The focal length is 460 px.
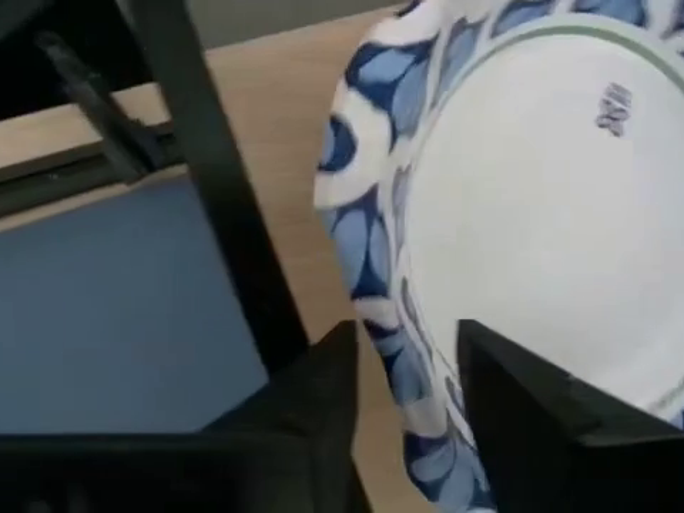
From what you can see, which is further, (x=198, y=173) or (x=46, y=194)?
(x=46, y=194)

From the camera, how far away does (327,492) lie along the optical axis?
0.068 metres

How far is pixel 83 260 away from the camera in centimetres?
24.4

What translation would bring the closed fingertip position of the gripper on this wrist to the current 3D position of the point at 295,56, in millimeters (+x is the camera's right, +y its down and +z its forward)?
(-41, -131, 149)

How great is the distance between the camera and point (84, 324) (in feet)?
0.809

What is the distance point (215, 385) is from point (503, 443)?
21.2 cm

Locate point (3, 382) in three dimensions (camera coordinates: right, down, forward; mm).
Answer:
(-173, 65, 242)

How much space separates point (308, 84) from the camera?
26.1 centimetres

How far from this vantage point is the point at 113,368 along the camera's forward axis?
250 millimetres

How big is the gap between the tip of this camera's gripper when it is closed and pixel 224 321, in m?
0.171

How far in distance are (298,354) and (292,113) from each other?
0.192 m

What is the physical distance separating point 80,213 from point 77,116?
48 millimetres

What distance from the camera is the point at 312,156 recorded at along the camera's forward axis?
26.5 cm

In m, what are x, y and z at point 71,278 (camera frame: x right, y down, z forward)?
(-0.139, 0.011, 0.244)

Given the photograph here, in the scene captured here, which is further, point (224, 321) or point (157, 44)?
point (224, 321)

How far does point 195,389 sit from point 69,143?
143mm

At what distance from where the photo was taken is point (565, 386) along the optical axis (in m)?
0.070

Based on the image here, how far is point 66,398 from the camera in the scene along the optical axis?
0.812ft

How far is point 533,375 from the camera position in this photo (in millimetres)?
74

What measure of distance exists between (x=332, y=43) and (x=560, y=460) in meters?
0.250

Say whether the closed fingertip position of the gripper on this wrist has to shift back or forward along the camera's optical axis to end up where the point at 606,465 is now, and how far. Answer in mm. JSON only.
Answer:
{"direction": "back", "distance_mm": 59}

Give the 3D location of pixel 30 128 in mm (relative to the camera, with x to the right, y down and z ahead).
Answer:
(-151, -62, 230)

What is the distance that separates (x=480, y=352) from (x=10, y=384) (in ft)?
0.839

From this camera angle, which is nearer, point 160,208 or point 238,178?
point 238,178

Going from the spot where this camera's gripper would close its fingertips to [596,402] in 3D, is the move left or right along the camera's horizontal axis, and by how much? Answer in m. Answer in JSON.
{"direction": "right", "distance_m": 0.021}
